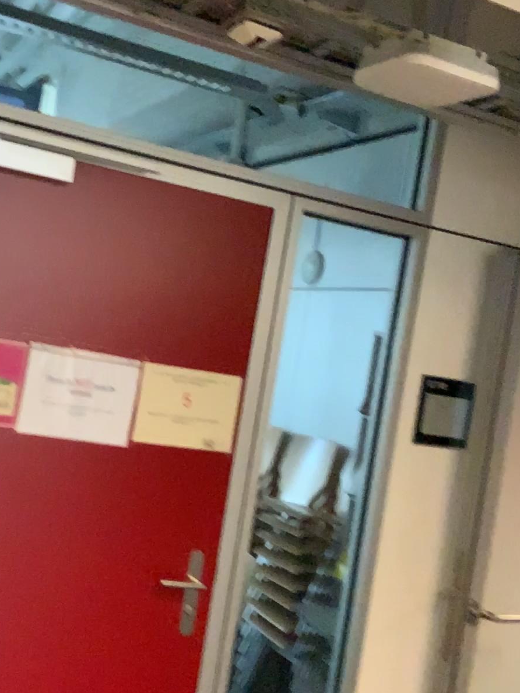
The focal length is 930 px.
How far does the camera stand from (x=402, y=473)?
282cm

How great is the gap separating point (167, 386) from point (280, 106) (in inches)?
82.0

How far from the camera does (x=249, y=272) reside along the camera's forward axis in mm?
2553

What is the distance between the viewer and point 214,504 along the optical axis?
2.54 m

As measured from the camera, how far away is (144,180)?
2.38 metres

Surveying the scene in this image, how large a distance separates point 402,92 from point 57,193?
90 cm

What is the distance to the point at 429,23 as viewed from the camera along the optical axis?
4.93 ft

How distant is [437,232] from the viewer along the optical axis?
284 centimetres

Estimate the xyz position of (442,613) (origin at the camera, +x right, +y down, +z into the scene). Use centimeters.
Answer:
(55, 80, 285)

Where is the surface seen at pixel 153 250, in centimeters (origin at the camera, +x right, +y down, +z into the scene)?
(-28, -25, 242)

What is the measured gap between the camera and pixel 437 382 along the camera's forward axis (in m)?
2.85

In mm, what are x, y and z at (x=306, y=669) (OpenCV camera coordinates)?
(208, 1453, 4214)

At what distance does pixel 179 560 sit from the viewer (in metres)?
2.50

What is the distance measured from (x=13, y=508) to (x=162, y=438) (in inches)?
16.7

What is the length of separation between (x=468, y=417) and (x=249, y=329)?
0.75 metres

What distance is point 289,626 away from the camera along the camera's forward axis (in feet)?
14.5
